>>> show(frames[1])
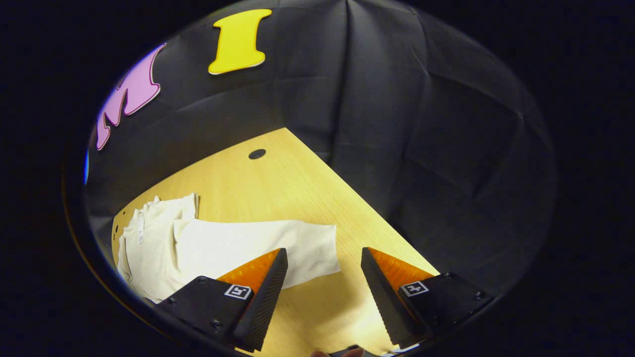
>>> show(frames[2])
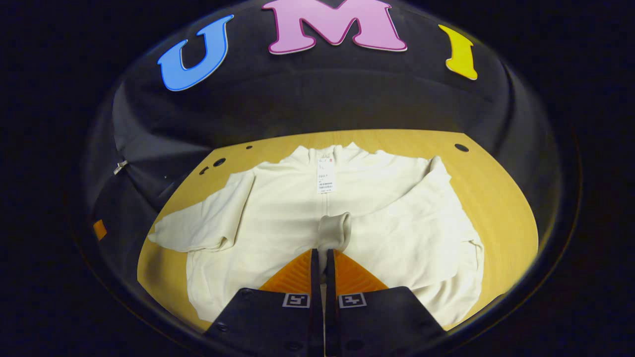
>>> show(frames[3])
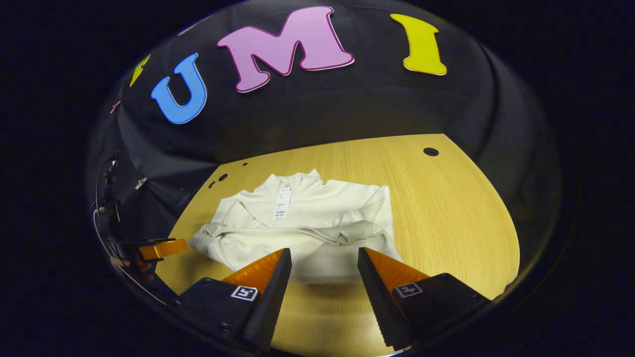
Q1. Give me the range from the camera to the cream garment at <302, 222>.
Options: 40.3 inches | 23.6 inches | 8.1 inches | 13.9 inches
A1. 13.9 inches

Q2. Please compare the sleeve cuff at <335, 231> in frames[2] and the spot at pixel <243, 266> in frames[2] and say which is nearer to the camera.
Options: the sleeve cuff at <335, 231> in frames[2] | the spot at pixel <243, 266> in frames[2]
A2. the sleeve cuff at <335, 231> in frames[2]

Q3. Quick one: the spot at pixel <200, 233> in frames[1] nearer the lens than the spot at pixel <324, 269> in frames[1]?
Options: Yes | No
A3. No

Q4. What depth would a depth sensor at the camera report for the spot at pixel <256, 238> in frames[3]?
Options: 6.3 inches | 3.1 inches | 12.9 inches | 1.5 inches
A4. 12.9 inches

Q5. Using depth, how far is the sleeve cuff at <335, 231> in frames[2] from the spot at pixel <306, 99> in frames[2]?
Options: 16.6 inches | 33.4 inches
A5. 16.6 inches

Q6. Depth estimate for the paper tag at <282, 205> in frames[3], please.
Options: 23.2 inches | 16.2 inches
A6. 16.2 inches

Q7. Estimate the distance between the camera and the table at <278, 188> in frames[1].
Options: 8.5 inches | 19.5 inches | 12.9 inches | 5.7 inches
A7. 12.9 inches

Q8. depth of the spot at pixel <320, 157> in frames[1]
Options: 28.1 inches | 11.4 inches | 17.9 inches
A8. 28.1 inches

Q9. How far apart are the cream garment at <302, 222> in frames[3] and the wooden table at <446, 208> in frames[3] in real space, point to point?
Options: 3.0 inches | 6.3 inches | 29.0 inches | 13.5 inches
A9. 13.5 inches

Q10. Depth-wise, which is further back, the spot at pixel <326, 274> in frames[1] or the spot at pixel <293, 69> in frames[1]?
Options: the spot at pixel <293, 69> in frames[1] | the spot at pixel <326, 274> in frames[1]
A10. the spot at pixel <293, 69> in frames[1]

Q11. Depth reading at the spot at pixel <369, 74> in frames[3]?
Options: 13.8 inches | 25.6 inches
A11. 13.8 inches

